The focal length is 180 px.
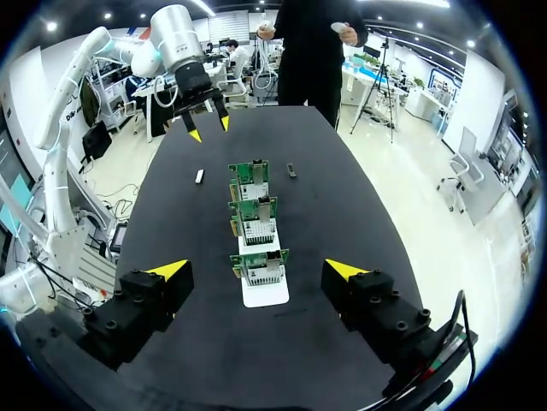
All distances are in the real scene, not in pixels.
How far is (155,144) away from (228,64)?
159.8cm

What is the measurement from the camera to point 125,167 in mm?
1809

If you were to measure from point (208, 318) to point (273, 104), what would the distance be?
2.732m

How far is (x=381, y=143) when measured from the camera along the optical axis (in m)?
1.953

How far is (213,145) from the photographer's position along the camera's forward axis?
0.567 m

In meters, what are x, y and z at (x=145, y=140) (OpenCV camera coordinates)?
(-1.736, -0.876, 2.143)

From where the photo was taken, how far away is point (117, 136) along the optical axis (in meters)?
2.454

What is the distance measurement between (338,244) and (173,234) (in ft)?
1.181

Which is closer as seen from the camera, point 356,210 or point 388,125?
point 356,210

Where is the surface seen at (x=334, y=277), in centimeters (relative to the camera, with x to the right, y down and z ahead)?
(4.4, 4.8, 9.9)

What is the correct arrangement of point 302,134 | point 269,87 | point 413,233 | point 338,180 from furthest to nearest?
point 269,87, point 413,233, point 302,134, point 338,180

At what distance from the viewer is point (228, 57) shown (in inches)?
78.08

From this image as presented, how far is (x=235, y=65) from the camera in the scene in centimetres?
218.7

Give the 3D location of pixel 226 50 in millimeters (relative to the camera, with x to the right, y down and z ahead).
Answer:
(-585, -2363, 2090)

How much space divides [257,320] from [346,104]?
351.3cm

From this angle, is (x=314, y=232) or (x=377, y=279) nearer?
(x=377, y=279)

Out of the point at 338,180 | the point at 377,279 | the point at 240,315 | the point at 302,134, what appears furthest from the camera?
the point at 302,134

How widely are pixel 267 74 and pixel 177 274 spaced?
8.762 ft

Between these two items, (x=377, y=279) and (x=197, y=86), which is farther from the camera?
(x=197, y=86)

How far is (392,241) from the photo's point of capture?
32.9cm

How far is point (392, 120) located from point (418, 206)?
6.250 feet

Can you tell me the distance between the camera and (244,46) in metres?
2.266

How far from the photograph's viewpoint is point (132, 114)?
2.093m
